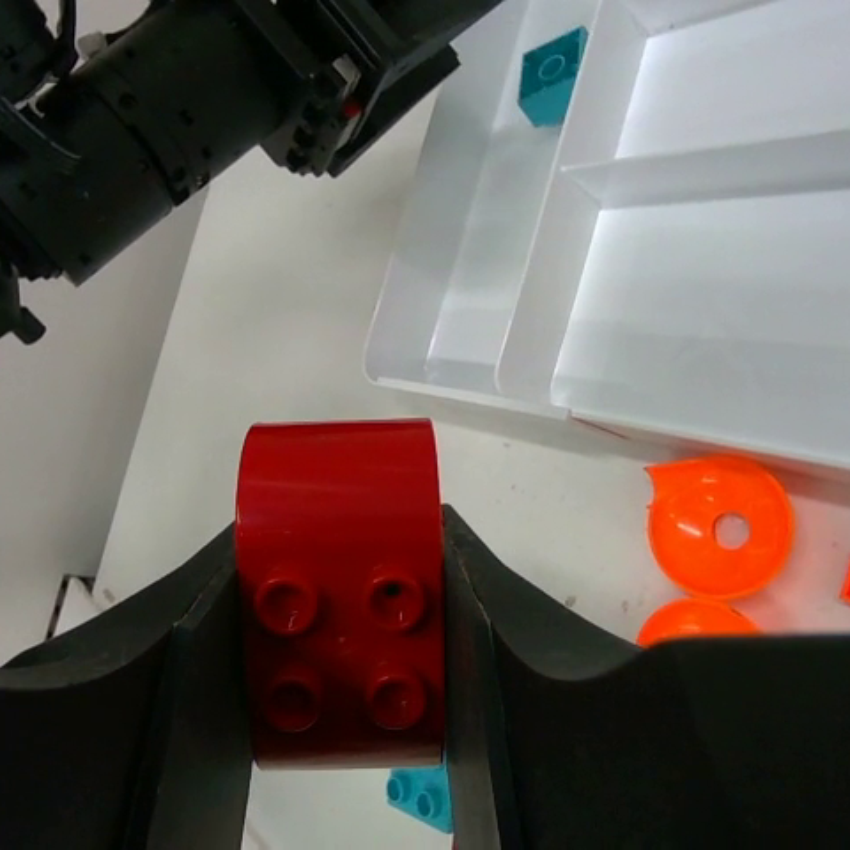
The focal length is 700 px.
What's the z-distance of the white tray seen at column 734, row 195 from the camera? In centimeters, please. Close to 26.1 cm.
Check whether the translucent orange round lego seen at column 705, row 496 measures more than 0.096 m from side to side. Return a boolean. false
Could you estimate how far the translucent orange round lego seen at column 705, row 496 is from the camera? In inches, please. About 9.3 in from the camera.
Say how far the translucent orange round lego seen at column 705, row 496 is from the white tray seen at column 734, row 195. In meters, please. It comes to 0.116 m.
